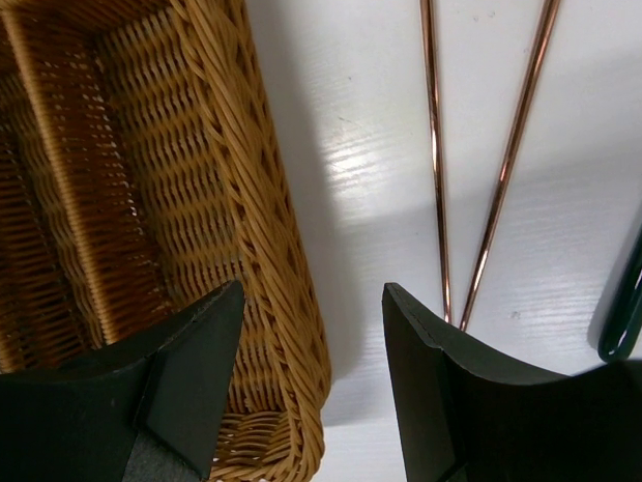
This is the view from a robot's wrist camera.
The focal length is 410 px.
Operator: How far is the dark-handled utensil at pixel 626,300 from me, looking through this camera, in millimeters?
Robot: That's 193 millimeters.
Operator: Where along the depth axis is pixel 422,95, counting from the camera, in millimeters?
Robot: Roughly 206 millimeters from the viewpoint.
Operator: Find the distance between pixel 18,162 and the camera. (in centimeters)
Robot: About 27.4 centimeters from the camera.
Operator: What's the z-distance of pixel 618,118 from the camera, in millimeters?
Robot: Depth: 185 millimeters.
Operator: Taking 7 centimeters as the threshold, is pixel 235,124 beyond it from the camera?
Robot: Yes
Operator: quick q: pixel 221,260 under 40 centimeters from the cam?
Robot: Yes
